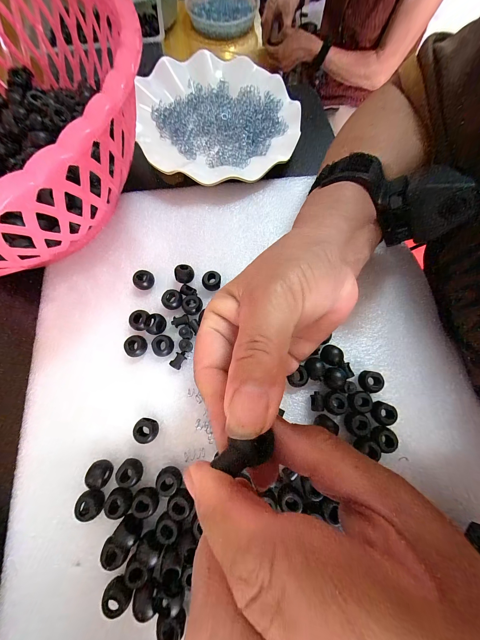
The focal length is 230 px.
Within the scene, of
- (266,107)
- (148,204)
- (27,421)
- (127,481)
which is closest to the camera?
(127,481)

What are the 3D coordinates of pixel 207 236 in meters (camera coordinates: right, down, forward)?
(-0.033, -0.083, 0.226)

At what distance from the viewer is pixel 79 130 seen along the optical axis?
0.411ft

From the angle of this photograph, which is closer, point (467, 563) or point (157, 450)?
point (467, 563)

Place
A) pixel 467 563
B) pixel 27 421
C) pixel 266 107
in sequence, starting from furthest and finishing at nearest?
1. pixel 266 107
2. pixel 27 421
3. pixel 467 563

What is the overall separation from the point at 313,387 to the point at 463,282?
15.5 centimetres

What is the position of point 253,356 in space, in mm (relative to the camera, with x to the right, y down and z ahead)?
(5, 14, 88)

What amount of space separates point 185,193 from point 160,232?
0.171ft

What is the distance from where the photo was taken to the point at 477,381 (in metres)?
0.18

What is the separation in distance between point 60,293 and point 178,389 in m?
0.14

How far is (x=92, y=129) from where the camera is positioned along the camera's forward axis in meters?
0.13

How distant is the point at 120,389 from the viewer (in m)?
0.19

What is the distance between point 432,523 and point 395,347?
0.14 m

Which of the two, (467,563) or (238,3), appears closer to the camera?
(467,563)

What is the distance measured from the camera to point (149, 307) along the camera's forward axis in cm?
20.7

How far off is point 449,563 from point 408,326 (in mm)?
175

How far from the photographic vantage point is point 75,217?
0.16 metres

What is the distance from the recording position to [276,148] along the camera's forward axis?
249 millimetres

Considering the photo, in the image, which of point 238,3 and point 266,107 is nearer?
point 266,107

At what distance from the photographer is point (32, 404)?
0.607 ft

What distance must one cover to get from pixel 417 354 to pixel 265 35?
891 millimetres

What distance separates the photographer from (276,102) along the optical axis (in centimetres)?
25.8

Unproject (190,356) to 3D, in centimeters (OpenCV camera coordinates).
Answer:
(-4.2, 3.1, 19.1)
